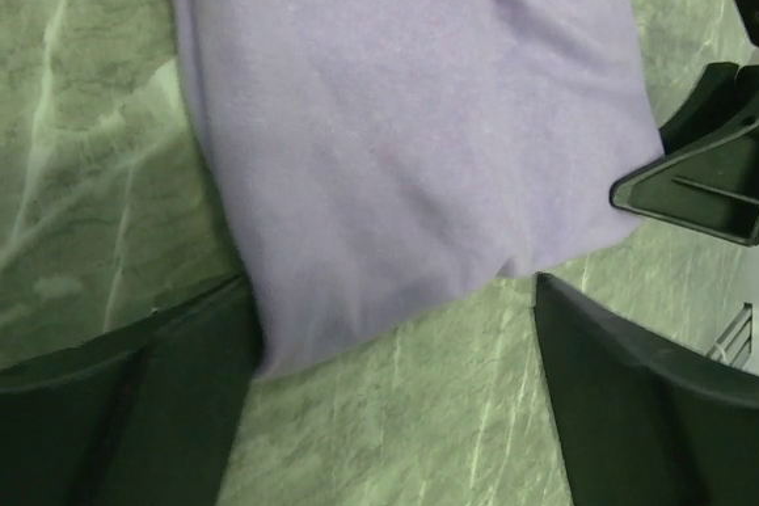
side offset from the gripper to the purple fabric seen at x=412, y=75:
0.003 m right
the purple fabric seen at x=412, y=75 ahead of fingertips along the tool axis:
0.069 m
